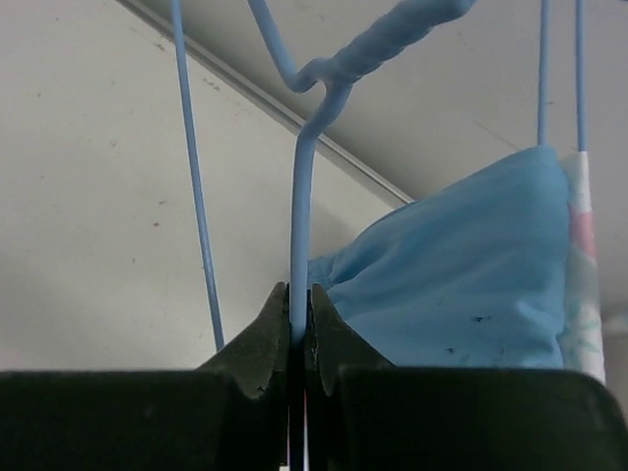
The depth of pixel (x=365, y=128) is 60.0 centimeters.
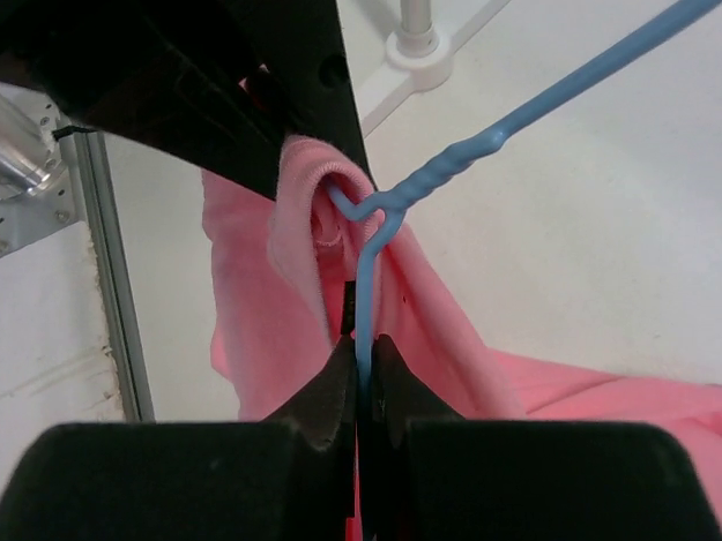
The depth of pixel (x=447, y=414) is 8.2 centimeters.
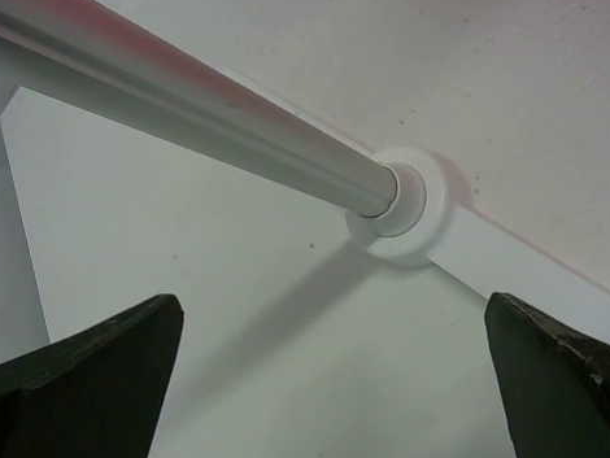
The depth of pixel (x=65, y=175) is 49.1 centimeters.
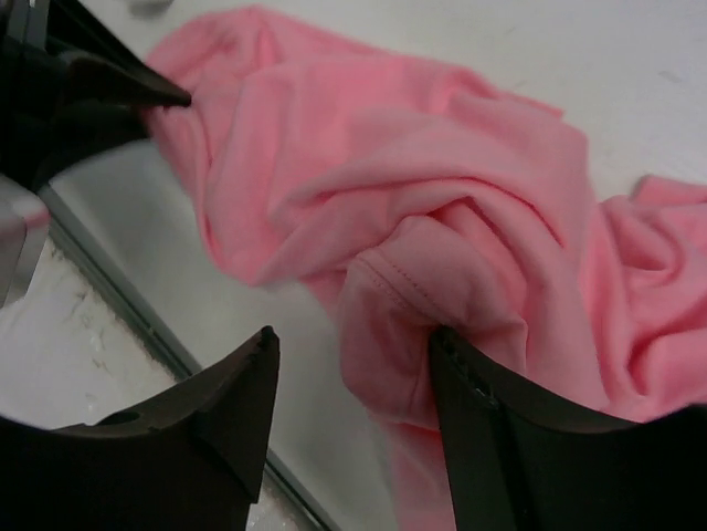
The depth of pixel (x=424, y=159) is 16.4 centimeters.
